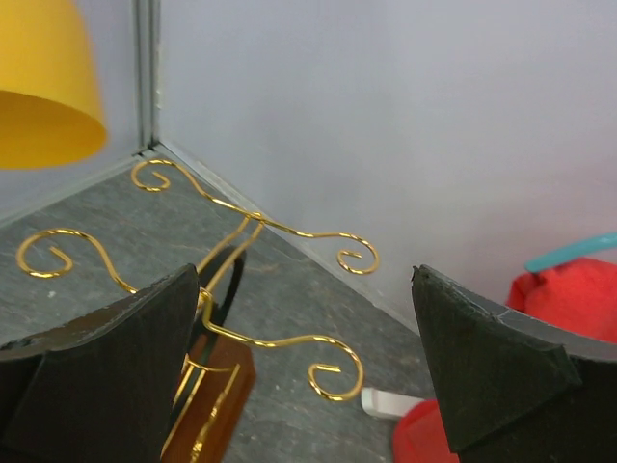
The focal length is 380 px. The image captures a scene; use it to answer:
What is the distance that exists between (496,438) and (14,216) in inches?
27.61

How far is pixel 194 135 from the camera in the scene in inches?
28.63

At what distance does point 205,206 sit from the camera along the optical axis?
695 millimetres

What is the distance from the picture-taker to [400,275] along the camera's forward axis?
594 mm

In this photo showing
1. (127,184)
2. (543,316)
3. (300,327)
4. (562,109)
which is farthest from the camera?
(127,184)

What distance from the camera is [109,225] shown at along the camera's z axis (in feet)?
1.999

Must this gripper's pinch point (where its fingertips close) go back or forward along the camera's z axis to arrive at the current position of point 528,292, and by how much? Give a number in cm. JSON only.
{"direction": "forward", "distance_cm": 14.2}

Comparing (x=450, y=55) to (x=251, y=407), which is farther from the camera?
(x=251, y=407)

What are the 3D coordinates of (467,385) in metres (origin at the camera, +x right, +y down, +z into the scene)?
(0.042, 0.040, 0.098)

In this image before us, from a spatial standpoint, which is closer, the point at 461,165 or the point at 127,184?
the point at 461,165

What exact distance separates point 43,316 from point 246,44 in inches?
18.48

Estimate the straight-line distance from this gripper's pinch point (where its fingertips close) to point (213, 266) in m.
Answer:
0.136

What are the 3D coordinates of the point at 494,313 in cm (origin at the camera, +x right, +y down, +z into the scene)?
(4.7, 2.0, 9.4)

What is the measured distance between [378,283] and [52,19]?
55.1 cm

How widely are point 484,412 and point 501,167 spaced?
40.7cm

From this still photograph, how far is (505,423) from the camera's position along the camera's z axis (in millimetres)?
79

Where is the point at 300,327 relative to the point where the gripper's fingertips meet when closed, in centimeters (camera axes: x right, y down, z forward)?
(-1.0, 12.9, 43.0)

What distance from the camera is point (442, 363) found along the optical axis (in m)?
0.115

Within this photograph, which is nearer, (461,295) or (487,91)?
(461,295)

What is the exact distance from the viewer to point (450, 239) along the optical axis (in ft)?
1.686

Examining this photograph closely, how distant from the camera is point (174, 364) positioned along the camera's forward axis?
121mm

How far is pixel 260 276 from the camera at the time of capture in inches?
24.55

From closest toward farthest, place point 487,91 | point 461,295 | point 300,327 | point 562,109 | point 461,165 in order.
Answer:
point 461,295
point 562,109
point 487,91
point 461,165
point 300,327

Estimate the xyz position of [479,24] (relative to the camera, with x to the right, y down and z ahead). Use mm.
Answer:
(175, -212, 380)

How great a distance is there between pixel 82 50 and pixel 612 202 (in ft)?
1.570

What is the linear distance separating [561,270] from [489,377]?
0.227 m

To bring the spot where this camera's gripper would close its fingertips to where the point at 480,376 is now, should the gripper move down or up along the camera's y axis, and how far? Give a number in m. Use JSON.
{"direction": "down", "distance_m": 0.018}
